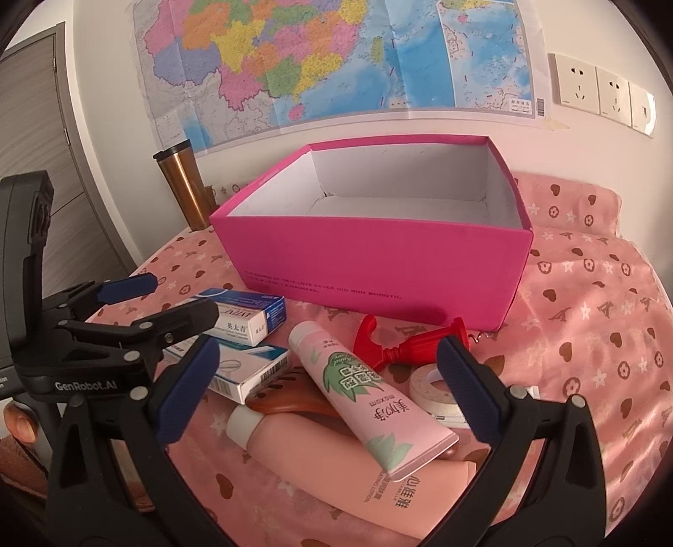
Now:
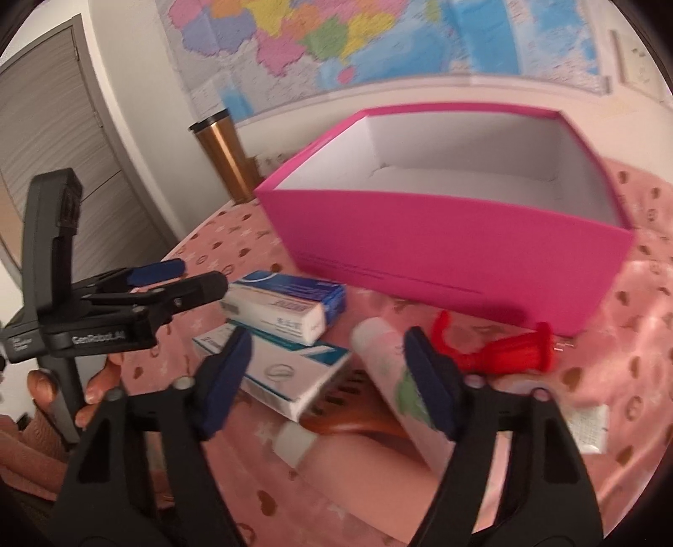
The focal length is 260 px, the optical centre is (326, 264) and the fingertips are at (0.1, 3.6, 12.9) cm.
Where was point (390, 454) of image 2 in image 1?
[326, 432]
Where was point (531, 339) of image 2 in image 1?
[443, 333]
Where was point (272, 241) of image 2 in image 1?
[224, 264]
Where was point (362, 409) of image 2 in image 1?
[297, 392]
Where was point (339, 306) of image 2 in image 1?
[280, 315]
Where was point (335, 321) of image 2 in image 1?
[276, 327]
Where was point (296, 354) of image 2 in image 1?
[243, 353]
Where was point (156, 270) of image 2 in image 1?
[125, 287]
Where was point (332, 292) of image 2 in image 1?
[274, 302]
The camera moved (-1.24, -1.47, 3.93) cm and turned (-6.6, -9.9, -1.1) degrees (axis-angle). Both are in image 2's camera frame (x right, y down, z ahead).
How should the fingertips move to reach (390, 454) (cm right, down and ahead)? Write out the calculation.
Same point in image 1: (326, 432)
Lens distortion: too large to triangulate
Estimated depth ≈ 11.1 cm
Right of the camera ≈ 3.6 cm
Down from the camera ≈ 10.4 cm
From the fingertips = (right, down, depth) − fingertips = (3.6, 10.4, 11.1) − (0.1, 3.6, 12.9) = (3.5, 6.8, -1.8) cm
If I closed now, would that point be between the fingertips? no
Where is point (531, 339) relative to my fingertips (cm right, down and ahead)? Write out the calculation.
Same point in image 1: (443, 333)
Lens distortion: too large to triangulate
Estimated depth ≈ 12.1 cm
Right of the camera ≈ 13.0 cm
Down from the camera ≈ 4.8 cm
From the fingertips = (right, down, depth) − fingertips = (13.0, 4.8, 12.1) − (0.1, 3.6, 12.9) = (12.9, 1.2, -0.8) cm
If I closed now, would that point be between the fingertips? no
